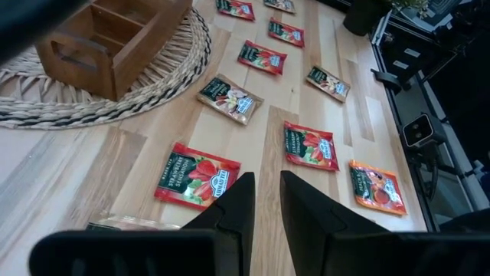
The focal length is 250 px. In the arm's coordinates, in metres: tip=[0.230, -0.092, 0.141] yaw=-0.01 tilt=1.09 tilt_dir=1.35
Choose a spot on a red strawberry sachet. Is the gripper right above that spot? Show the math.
Red strawberry sachet: at (200, 175)
Where the gripper would land: (197, 263)
Error right in the image ≈ -0.010 m
Error up in the image ≈ 0.083 m
Image right, in the arm's axes = (cos(yaw), sin(yaw)) = (cos(-0.01), sin(-0.01)) = (1.000, -0.010)
Image up, in the arm's axes = (-sin(yaw), cos(yaw)) = (0.010, 1.000)
Move = error right × image right + error up × image up = -0.010 × (1.000, -0.010) + 0.083 × (0.010, 1.000) = (-0.009, 0.083) m
Goal = tip + move = (0.230, -0.092) + (-0.009, 0.083) = (0.221, -0.009) m
Distance to move = √((-0.009)² + 0.083²) = 0.083 m
Lined up (within 0.02 m)? 0.083 ≥ 0.02, so no
